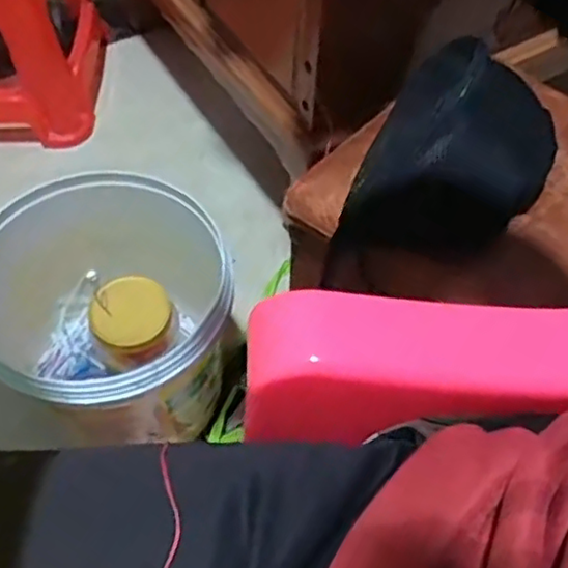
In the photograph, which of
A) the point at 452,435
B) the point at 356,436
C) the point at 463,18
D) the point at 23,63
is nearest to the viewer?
the point at 452,435

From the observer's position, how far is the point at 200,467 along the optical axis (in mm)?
392

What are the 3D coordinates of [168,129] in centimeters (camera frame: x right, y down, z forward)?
(-17.4, -23.5, 106.4)

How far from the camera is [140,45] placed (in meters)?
1.18

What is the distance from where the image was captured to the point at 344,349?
0.37 metres

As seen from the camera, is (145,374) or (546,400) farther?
(145,374)

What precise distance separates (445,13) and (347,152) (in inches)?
7.08

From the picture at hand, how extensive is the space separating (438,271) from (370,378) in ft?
0.83

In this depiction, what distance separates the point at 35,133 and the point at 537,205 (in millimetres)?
745

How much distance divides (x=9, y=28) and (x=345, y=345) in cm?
78.1

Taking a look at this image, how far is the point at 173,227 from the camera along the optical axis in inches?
30.12

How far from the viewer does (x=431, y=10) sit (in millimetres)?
700

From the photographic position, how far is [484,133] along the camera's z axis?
0.57 metres

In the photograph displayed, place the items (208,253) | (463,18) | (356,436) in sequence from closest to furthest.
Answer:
(356,436) → (463,18) → (208,253)

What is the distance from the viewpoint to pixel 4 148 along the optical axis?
3.485ft

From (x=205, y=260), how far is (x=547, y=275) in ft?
1.25

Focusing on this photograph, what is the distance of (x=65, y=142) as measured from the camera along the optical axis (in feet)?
3.53

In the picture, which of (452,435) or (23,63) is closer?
(452,435)

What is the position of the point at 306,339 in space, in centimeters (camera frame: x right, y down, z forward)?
(1.2, 3.0, 37.0)

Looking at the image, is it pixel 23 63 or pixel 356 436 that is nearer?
pixel 356 436

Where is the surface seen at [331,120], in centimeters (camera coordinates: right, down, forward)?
(5.6, -19.0, 81.1)

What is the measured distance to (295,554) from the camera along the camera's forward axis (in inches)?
13.95

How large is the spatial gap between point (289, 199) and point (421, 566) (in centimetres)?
42.6
